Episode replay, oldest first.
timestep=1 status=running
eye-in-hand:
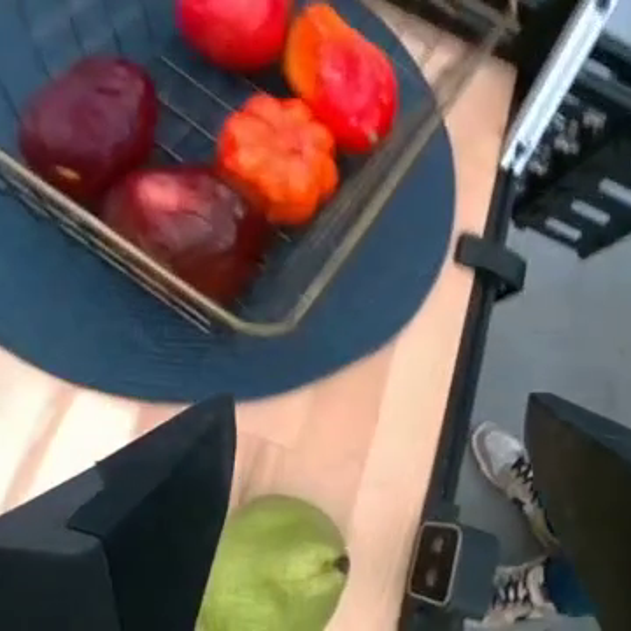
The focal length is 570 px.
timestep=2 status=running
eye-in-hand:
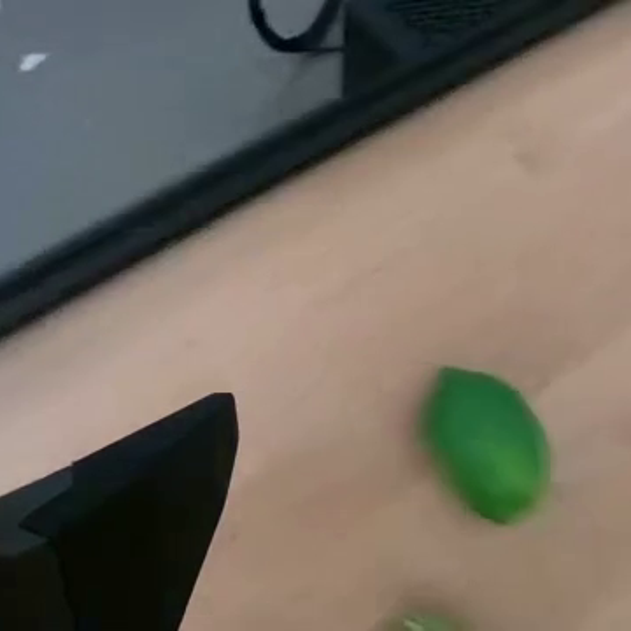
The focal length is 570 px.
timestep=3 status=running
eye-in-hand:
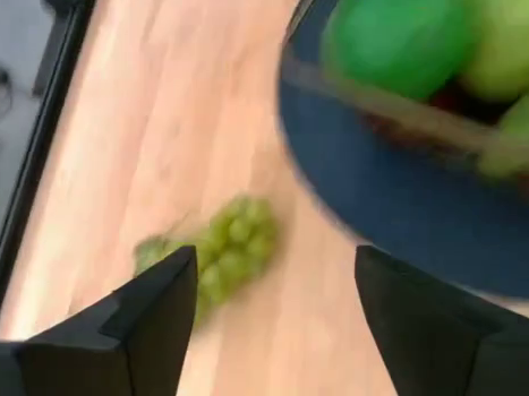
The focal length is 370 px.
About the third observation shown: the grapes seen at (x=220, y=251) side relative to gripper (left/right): left
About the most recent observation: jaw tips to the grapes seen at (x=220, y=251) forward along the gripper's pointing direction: 15.5 centimeters
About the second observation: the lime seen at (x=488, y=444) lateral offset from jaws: right 2.9 centimeters
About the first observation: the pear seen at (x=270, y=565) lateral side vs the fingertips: left
